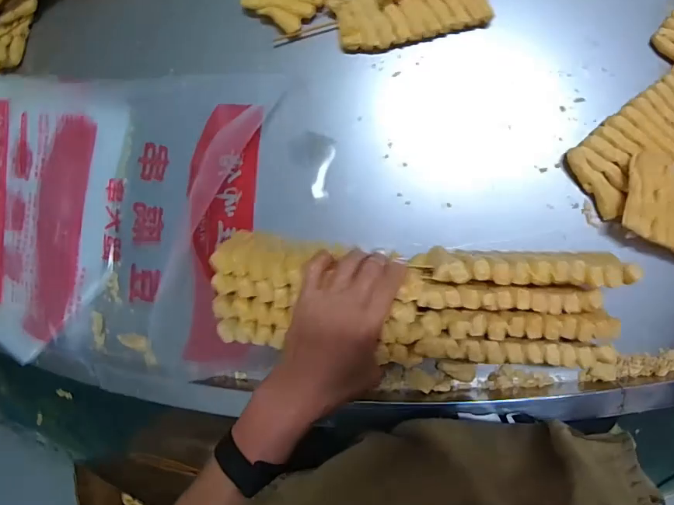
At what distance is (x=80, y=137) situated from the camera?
0.50 metres

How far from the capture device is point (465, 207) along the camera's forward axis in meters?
0.42

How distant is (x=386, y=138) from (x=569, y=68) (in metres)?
0.19

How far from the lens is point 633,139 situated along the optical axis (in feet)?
1.20

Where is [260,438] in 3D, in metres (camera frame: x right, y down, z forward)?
(-0.061, 0.129, 0.317)

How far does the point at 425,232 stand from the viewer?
1.401 feet

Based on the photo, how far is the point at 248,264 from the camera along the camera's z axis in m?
0.37

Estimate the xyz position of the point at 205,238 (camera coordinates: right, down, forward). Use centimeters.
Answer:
(-13.1, -1.0, 46.0)

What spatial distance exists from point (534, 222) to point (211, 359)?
33.7 centimetres

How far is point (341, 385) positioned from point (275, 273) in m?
0.10

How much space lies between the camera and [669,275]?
39.1 cm

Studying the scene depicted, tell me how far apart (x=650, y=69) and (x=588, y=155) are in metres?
0.12

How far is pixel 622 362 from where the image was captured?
397mm

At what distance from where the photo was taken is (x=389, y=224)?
0.43 meters

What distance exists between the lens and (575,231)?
0.41m

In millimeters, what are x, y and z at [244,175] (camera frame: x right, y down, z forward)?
(-91, -70, 454)
